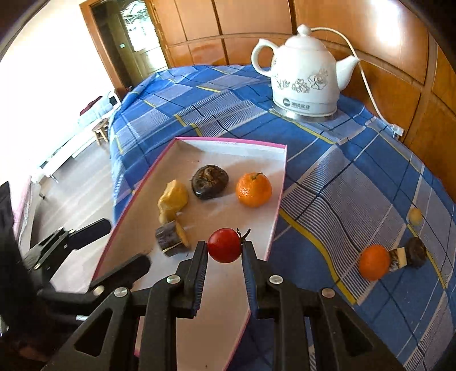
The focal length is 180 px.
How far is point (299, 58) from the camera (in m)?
0.207
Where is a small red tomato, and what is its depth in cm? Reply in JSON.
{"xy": [224, 244], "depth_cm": 11.7}
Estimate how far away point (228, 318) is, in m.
0.142
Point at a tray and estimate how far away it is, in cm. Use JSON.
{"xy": [208, 339], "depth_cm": 13.1}
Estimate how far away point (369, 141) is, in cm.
23.0
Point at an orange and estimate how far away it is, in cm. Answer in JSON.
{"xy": [254, 189], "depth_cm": 18.5}
